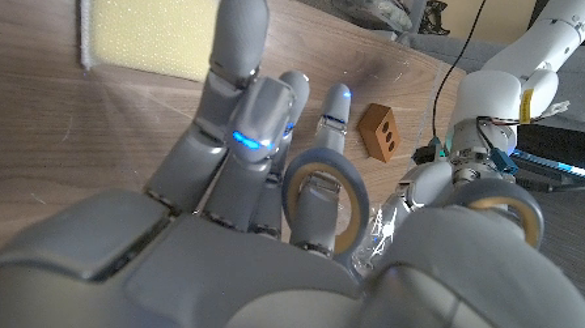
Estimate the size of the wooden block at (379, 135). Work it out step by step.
True span: about 11.3 cm
Opposite edges: (370, 105), (388, 161)
Apparent span = sqrt((388 - 370)^2 + (161 - 105)^2) = 59 px
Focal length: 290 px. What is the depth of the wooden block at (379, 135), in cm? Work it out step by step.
Depth = focal length * true span / apparent span = 290 * 11.3 / 59 = 55.5 cm
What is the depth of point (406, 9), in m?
1.517
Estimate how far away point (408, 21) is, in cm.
152.0
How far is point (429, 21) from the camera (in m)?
1.750
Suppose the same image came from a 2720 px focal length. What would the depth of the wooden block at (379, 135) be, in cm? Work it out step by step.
Depth = focal length * true span / apparent span = 2720 * 11.3 / 59 = 520.9 cm
